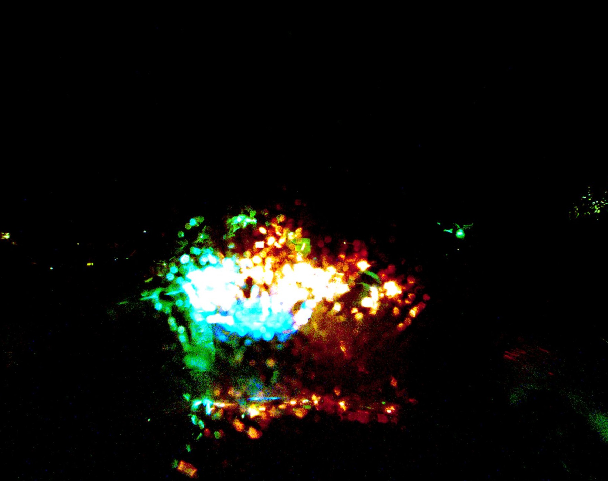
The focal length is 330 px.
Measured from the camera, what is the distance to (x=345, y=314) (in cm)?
1044

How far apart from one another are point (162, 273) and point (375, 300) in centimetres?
2805

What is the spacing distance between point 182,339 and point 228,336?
178 cm

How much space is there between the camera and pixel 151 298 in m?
19.3

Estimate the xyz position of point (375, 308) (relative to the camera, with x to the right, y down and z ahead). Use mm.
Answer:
(2194, 2049, 10399)

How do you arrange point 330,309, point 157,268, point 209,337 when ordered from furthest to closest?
point 157,268, point 330,309, point 209,337

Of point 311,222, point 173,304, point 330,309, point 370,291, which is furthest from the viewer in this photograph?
point 311,222

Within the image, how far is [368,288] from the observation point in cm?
1046

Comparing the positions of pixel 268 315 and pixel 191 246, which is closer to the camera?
pixel 268 315

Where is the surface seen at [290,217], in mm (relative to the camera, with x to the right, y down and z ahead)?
(-2130, -3365, 50645)

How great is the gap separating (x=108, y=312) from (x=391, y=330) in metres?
10.2

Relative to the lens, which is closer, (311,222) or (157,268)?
(157,268)

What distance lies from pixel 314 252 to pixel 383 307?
3654cm

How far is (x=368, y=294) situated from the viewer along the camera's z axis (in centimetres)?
1039

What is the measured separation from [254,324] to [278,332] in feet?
1.53

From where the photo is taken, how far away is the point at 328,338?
7428 millimetres

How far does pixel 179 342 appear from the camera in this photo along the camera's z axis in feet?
22.2

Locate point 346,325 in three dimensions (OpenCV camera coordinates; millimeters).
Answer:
(1234, 2418, 9610)

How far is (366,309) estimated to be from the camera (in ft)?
33.7

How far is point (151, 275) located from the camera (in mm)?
30628

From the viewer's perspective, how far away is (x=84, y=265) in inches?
698

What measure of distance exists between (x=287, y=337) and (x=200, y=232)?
35.4ft

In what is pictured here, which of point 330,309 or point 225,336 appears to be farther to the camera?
point 330,309
